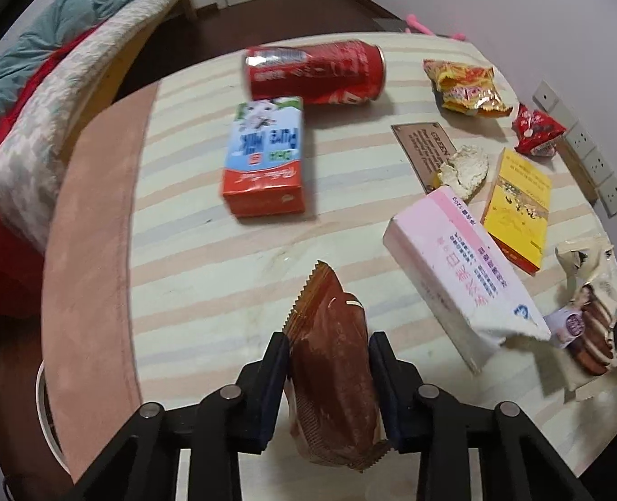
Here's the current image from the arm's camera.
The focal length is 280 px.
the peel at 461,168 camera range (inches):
7
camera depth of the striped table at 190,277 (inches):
7
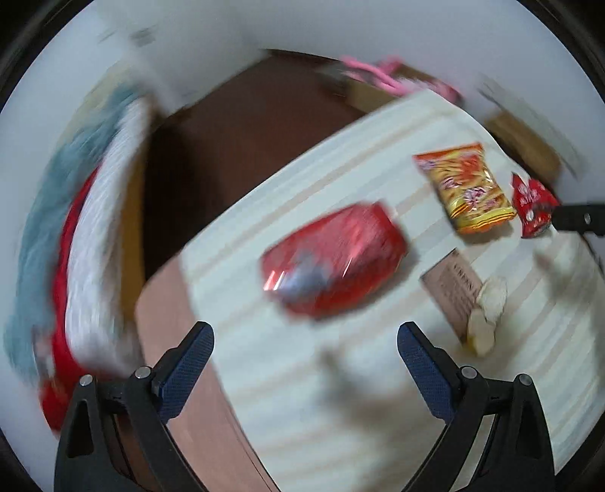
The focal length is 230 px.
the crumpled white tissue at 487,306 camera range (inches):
6
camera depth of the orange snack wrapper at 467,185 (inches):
7
